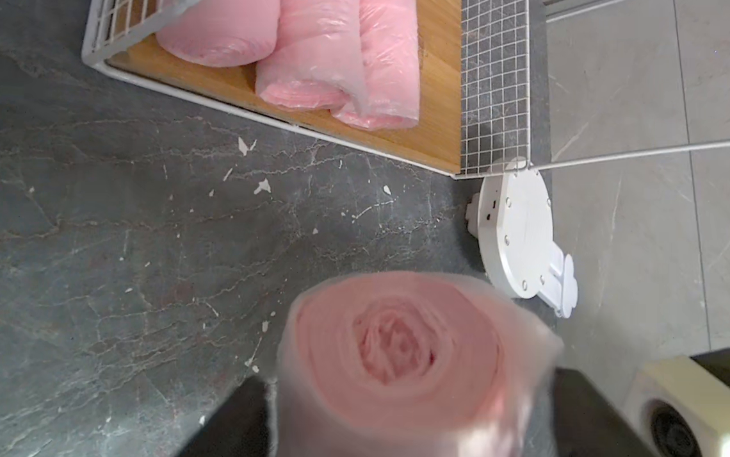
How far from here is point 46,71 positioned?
0.179 metres

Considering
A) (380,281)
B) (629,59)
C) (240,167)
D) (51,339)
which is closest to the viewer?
(380,281)

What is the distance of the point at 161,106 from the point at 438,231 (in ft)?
0.817

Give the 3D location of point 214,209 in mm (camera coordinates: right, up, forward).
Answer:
(-76, 11, 233)

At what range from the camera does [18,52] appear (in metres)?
0.173

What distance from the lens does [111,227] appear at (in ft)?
0.653

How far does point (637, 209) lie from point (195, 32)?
0.633 m

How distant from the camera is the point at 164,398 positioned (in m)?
0.219

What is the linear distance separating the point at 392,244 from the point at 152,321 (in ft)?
0.573

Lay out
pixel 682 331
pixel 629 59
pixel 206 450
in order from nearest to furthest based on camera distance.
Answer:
pixel 206 450, pixel 682 331, pixel 629 59

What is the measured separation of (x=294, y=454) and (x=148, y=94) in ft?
0.580

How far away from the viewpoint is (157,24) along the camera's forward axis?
14.2cm

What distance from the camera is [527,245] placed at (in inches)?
16.10

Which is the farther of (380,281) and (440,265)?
(440,265)

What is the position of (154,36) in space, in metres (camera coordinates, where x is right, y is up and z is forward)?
(-0.094, 0.082, 0.195)

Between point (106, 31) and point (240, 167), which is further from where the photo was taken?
point (240, 167)

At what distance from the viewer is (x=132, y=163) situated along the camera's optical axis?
0.204 meters

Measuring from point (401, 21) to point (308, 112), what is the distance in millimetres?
77

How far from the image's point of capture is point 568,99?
664 mm

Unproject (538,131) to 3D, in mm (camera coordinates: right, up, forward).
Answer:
(263, 138, 612)

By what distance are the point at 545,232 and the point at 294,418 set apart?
16.12 inches

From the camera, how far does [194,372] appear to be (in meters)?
0.229

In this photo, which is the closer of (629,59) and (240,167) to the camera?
(240,167)
